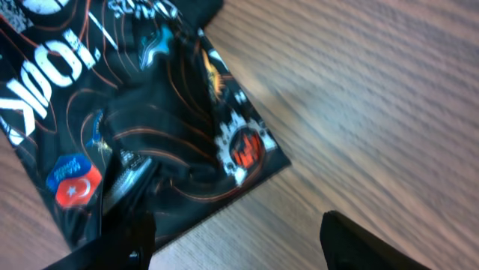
How far in front of the end effector tip, along its axis, is the fabric at (174, 123), in centimetres? No need to be exact. 7
What planar nudge makes the fingers point straight at the fabric at (174, 123), in centimetres? No need to be exact. Count left and up as positive. (4, 1)
